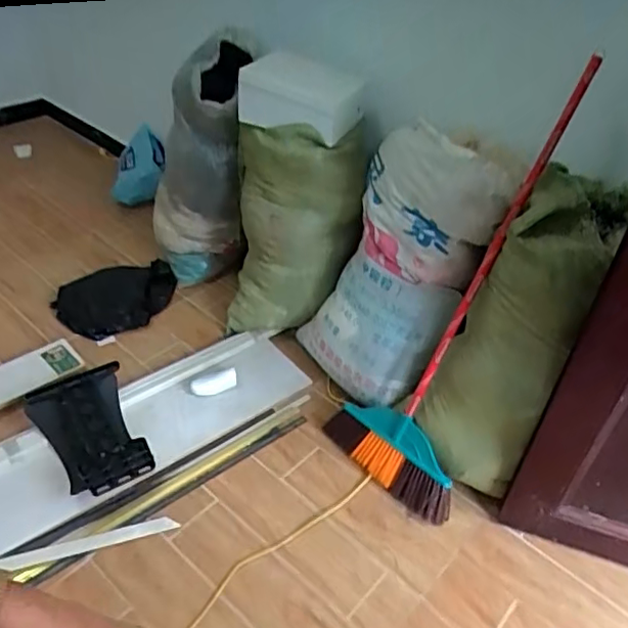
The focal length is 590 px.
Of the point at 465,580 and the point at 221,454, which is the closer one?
the point at 465,580

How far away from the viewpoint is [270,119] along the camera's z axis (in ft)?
5.351

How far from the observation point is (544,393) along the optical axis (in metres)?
1.365

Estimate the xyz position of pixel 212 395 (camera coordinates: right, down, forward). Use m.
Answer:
(-0.289, 0.231, 1.684)

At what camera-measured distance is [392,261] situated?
1.570 m

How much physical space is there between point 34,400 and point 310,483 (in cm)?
73.2

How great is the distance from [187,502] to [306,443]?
1.172ft

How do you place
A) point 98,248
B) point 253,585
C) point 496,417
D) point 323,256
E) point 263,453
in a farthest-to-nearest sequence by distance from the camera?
1. point 98,248
2. point 323,256
3. point 263,453
4. point 496,417
5. point 253,585

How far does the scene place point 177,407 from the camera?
1.661 meters

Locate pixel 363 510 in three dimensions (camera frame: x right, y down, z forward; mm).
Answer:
(123, 490, 1475)

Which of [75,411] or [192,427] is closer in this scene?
[75,411]

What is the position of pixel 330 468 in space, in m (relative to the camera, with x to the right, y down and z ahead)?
(0.045, 0.410, 1.569)

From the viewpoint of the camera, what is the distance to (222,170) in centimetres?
178.9

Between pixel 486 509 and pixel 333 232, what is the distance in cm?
87.8

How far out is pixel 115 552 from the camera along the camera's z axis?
1.332 meters

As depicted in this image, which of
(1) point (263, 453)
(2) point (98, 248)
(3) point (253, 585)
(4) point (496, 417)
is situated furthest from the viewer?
(2) point (98, 248)

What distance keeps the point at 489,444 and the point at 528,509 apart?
0.183 m

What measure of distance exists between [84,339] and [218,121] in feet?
2.512

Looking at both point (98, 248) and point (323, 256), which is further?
point (98, 248)

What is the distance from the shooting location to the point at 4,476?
4.760ft

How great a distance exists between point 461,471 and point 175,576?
2.375 feet

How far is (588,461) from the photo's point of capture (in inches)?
51.61

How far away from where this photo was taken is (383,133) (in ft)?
5.487
